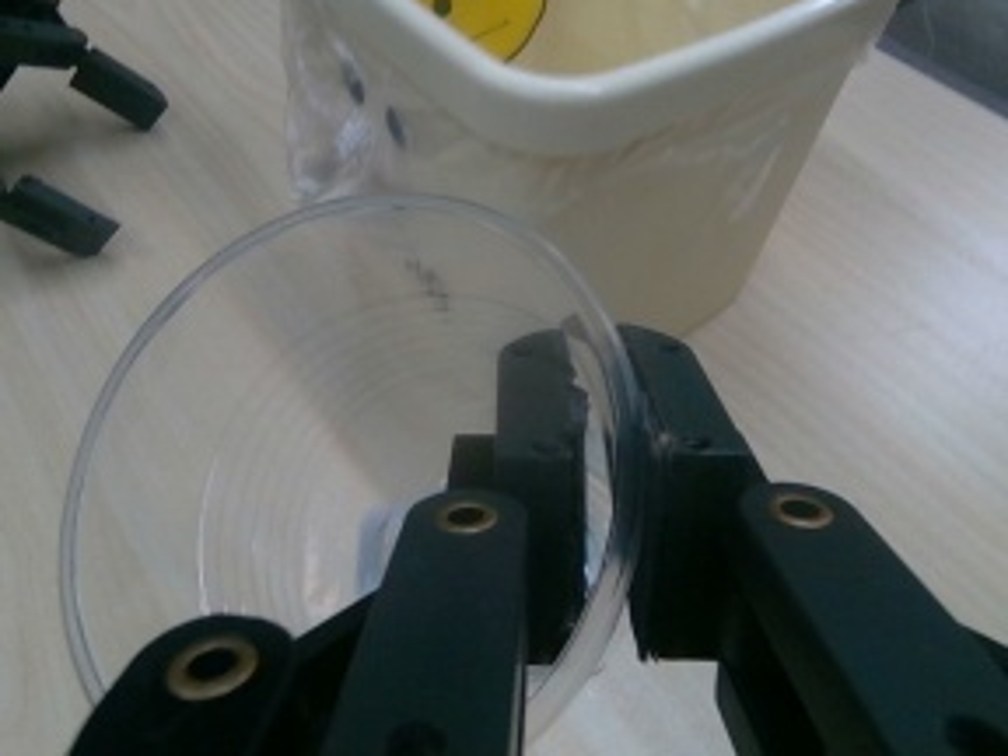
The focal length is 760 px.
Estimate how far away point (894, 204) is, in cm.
37.9
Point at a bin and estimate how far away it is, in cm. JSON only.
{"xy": [572, 110], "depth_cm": 17.3}
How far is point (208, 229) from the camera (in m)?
0.345
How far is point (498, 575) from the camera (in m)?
0.061
